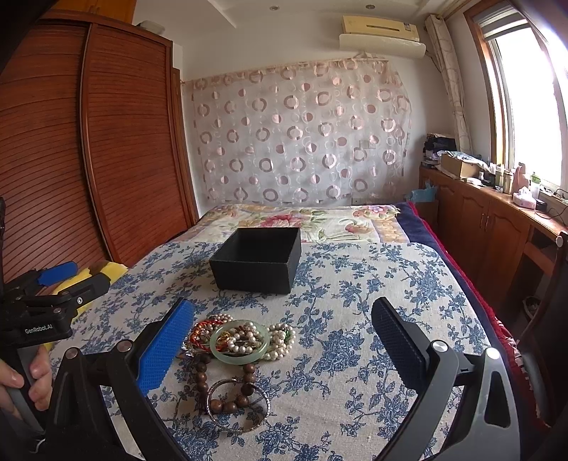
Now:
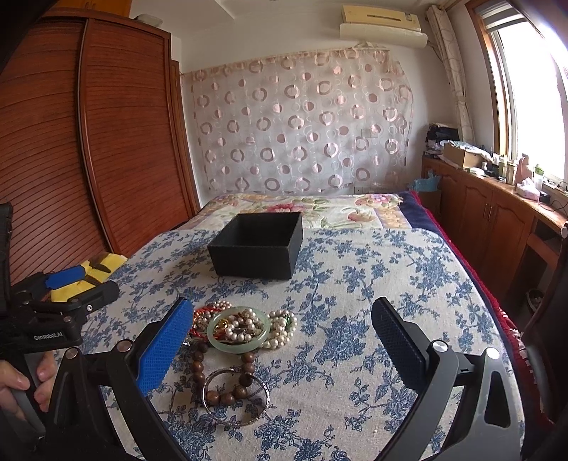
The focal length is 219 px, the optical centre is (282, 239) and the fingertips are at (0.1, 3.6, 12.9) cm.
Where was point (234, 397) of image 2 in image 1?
[237, 405]
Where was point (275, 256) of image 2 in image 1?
[274, 271]
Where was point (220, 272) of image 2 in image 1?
[221, 286]
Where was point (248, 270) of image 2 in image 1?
[248, 284]
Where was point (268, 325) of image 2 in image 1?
[268, 338]
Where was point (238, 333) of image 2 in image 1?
[240, 345]
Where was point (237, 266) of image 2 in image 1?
[238, 280]
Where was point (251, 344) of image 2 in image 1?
[252, 356]
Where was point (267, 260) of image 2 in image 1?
[267, 275]
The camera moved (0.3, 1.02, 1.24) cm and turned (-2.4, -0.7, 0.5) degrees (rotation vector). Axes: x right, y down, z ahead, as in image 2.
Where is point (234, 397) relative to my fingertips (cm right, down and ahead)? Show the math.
Same point in image 1: (237, 405)
Lens distortion: too large to triangulate
Estimated depth ≈ 16.0 cm
Right of the camera ≈ -4.4 cm
Down from the camera ≈ 14.6 cm
Offset = (right, down, depth) - fingertips = (-4.4, 14.6, 16.0) - (0.1, 3.6, 12.9) = (-4.5, 11.0, 3.1) cm
If I closed now, would that point be between the fingertips? no
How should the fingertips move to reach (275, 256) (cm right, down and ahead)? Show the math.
Same point in image 1: (274, 271)
Lens distortion: small
Without the rotation = (274, 271) rotated by (2.4, 0.7, -0.5) degrees = (277, 262)
Disparity in y = 262 - 256 = 6 px, too small to triangulate
Estimated depth ≈ 30.0 cm
Right of the camera ≈ -1.1 cm
Down from the camera ≈ 2.4 cm
Offset = (right, down, depth) - fingertips = (-1.1, 2.4, 30.0) - (0.1, 3.6, 12.9) = (-1.2, -1.2, 17.1) cm
If I closed now, would that point be between the fingertips? no
